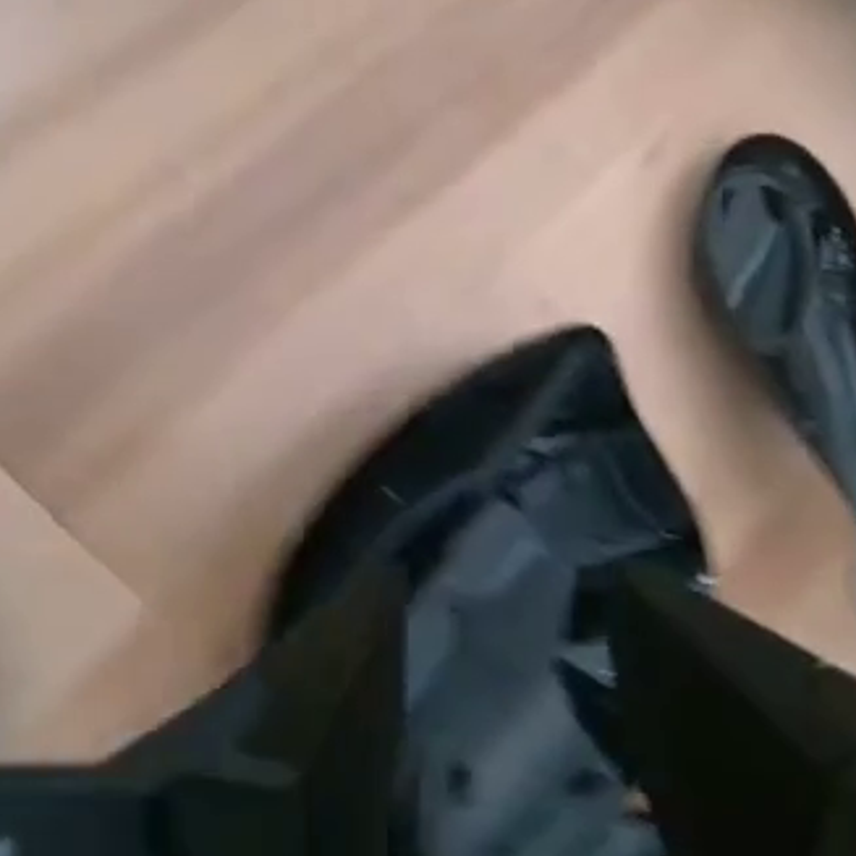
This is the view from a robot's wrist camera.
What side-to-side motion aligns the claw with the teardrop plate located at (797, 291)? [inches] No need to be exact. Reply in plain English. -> The TCP must translate sideways to align with the teardrop plate located at (797, 291), by 3in to the right.
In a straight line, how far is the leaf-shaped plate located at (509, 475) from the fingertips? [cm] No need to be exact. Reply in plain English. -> Measured from the fingertips, the leaf-shaped plate located at (509, 475) is 3cm away.
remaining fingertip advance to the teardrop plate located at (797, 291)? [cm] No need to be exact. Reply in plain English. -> Along where the gripper points, the separation between its tips and the teardrop plate located at (797, 291) is 10cm.
